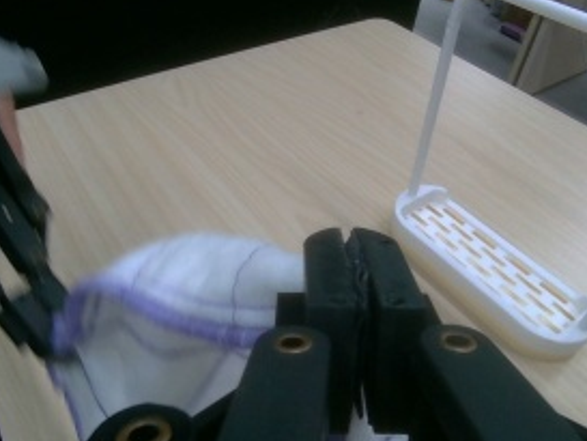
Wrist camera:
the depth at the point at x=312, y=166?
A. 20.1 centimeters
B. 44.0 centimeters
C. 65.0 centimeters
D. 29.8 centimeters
B

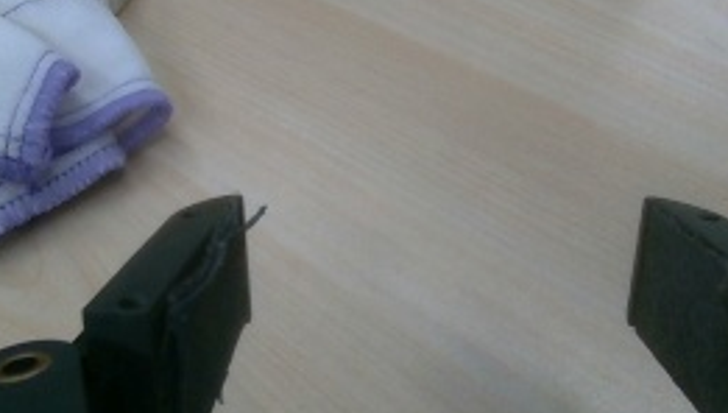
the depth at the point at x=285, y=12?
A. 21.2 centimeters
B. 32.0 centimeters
A

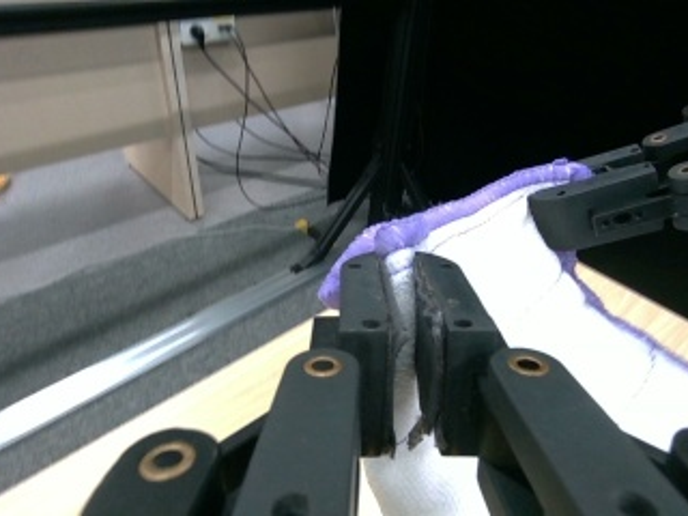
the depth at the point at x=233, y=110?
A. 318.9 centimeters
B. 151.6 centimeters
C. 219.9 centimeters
B

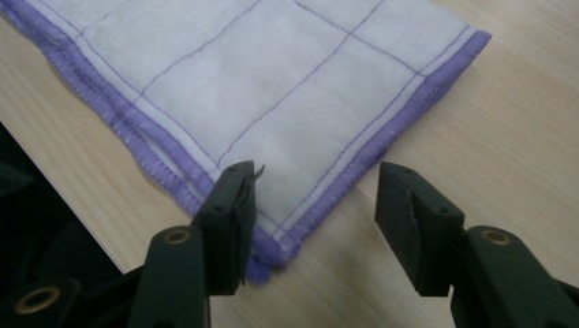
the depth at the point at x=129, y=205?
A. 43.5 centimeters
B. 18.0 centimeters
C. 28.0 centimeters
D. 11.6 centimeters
D

